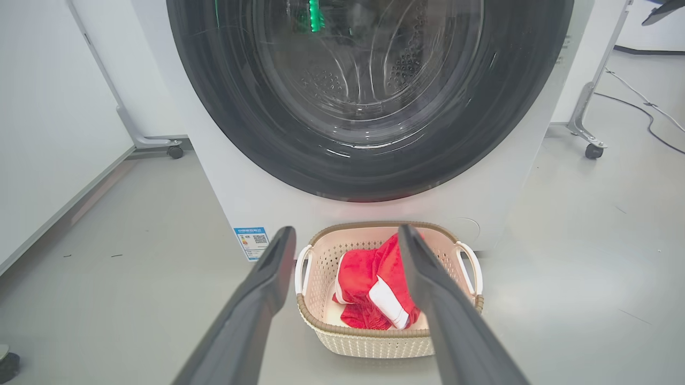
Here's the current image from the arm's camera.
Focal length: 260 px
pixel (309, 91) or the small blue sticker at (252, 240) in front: Pixel (309, 91).
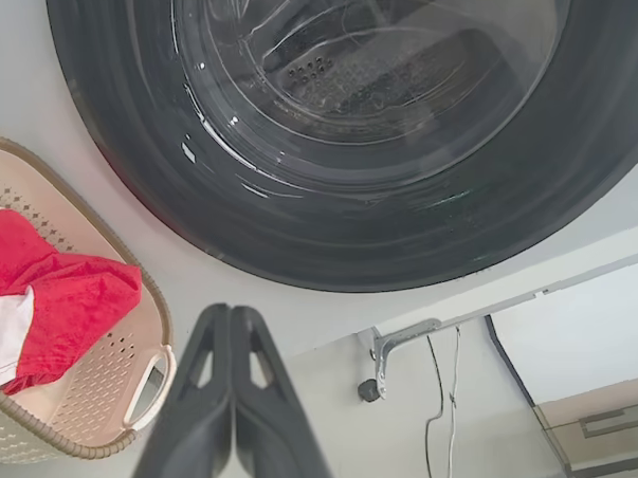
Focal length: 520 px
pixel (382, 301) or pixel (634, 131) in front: Pixel (634, 131).
